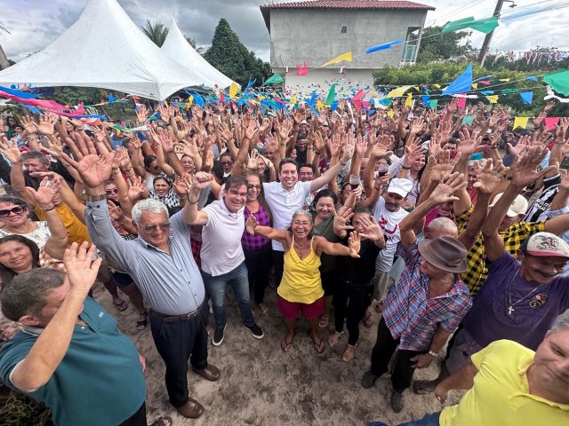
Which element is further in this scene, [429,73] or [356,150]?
[429,73]

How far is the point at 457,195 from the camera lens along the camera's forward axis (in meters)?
2.43

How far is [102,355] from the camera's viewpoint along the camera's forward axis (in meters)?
1.46

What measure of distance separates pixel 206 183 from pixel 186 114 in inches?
570

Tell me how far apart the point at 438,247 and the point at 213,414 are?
2491mm

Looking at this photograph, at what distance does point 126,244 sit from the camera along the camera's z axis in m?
1.85

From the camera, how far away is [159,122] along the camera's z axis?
926 centimetres

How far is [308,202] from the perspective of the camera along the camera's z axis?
3523 millimetres

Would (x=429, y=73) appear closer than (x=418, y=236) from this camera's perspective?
No

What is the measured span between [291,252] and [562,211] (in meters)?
2.87

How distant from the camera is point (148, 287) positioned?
197 cm

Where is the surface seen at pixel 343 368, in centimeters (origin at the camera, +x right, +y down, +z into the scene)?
(66, 173, 282)

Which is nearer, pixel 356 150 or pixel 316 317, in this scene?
pixel 316 317

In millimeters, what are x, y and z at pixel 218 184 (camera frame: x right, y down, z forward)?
(-933, -407, 3580)

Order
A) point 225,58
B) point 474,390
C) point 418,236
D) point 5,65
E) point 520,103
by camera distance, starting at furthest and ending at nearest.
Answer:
point 225,58 → point 520,103 → point 5,65 → point 418,236 → point 474,390

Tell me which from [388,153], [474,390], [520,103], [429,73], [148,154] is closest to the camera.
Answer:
[474,390]

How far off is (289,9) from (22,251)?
2833 centimetres

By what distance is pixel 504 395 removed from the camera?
3.91 feet

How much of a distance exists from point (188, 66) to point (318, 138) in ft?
50.3

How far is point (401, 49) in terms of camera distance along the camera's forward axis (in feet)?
76.7

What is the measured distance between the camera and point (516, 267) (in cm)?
189

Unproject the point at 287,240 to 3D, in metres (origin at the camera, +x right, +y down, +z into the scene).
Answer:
(0.03, 0.30, 2.70)

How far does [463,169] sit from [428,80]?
18.9 meters
